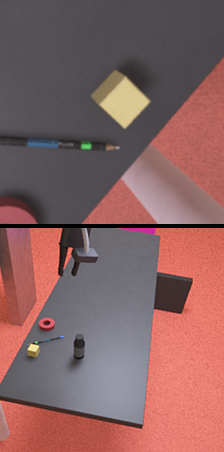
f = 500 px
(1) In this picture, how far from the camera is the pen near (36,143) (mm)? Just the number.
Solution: 455
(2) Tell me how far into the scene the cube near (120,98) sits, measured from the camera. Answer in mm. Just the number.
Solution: 440
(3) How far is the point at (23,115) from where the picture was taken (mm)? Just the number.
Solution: 452
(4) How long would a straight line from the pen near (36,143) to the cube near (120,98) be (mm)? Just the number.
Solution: 87
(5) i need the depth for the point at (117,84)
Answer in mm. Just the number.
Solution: 439
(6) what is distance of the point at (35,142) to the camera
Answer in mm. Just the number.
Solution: 455
